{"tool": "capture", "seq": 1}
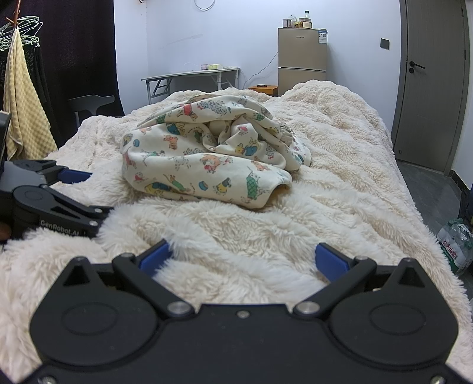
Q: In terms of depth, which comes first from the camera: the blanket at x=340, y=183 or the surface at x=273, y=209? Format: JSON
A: {"value": "surface at x=273, y=209"}
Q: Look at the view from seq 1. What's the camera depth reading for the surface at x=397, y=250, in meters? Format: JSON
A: {"value_m": 0.172}
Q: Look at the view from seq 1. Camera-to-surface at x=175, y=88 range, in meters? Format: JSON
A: {"value_m": 2.123}
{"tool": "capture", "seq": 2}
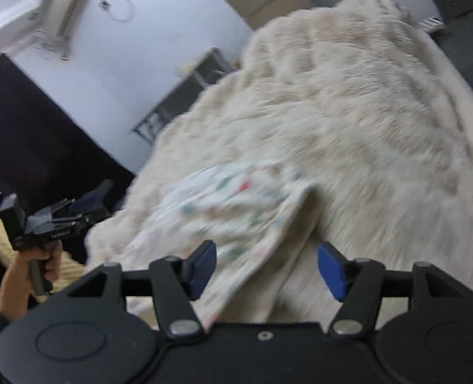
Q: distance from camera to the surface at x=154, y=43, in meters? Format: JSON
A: {"value_m": 2.107}
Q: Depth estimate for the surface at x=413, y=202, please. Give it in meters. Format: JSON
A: {"value_m": 0.178}
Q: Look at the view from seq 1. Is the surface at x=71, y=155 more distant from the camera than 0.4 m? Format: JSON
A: {"value": true}
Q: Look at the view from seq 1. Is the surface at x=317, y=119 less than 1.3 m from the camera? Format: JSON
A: {"value": true}
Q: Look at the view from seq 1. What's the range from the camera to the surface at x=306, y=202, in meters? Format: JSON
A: {"value_m": 0.206}
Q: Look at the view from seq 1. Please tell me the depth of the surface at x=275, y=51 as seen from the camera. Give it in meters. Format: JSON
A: {"value_m": 1.688}
